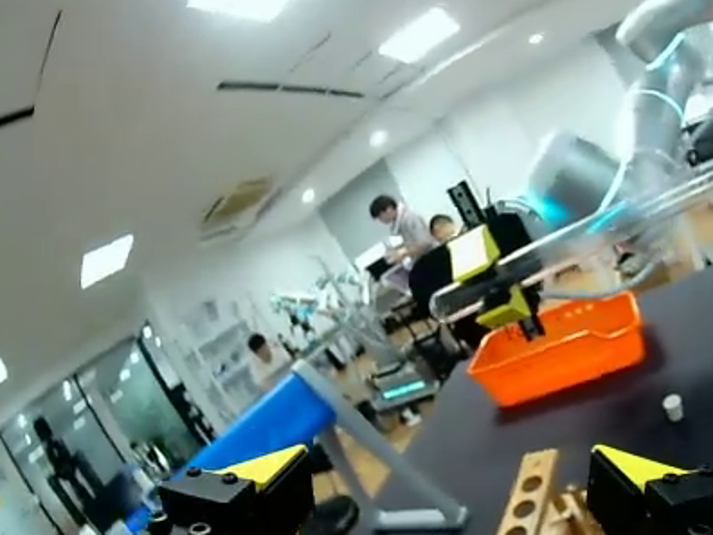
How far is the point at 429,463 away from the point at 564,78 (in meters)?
5.296

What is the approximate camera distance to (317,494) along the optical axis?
7.800 ft

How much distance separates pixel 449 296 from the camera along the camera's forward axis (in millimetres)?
219

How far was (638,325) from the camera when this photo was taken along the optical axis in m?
0.432

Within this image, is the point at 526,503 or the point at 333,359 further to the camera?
the point at 333,359

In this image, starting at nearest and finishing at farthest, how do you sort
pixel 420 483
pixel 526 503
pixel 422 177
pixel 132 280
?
pixel 526 503 < pixel 420 483 < pixel 132 280 < pixel 422 177

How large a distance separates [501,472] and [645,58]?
73.2 cm

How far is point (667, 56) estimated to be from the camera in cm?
41.3

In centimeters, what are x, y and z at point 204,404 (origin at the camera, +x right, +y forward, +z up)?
(-206.0, 449.1, -166.8)

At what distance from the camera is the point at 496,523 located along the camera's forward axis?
13.76 inches

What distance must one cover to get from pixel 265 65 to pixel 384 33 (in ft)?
3.198

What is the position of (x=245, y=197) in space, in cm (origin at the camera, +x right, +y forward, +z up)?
(-136.1, 446.1, 85.4)

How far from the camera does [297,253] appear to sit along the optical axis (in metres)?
6.362

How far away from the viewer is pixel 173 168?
2.816 metres

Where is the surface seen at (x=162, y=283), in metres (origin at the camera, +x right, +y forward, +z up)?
(-2.572, 4.581, -0.134)

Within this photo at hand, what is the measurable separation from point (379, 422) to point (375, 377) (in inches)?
15.53

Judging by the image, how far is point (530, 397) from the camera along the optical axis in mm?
555

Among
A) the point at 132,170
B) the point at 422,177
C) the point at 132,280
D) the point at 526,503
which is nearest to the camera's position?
the point at 526,503

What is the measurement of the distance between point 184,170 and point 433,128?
146.16 inches

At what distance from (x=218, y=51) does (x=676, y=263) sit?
3.322 meters

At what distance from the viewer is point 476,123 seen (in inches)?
194.73

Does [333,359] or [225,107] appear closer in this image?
[225,107]

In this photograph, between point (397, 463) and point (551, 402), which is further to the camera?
point (551, 402)
